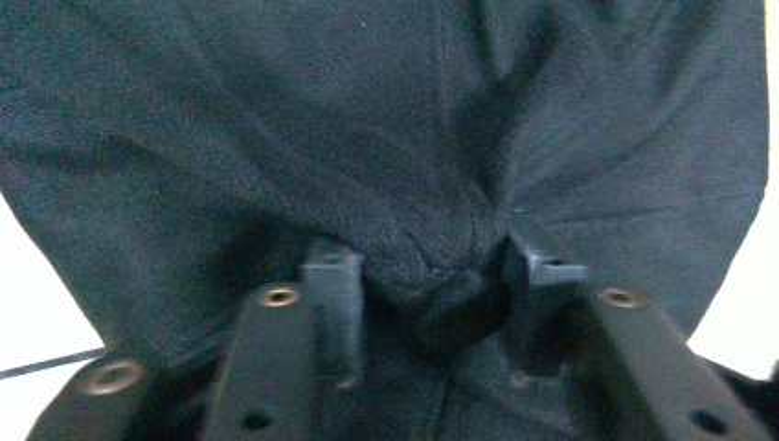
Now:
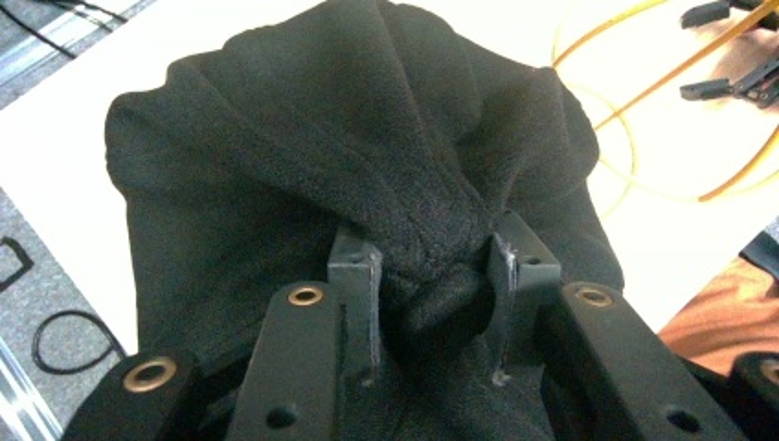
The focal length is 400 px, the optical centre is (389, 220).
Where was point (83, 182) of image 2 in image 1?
out of view
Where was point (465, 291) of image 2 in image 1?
moved
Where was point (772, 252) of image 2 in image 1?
out of view
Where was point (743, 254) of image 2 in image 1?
out of view
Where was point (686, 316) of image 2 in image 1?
out of view
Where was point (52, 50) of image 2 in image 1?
out of view
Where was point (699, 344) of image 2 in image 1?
out of view
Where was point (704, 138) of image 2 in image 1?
out of view
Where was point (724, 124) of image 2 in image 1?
out of view
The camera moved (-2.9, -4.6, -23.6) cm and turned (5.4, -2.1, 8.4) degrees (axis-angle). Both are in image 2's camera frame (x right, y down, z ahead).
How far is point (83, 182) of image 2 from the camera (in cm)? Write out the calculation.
Same point in image 1: out of view, so can't triangulate
Estimated depth ≈ 40.2 cm
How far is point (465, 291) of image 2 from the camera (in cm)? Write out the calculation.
Same point in image 1: it moved, so can't triangulate
Estimated depth ≈ 9.0 cm
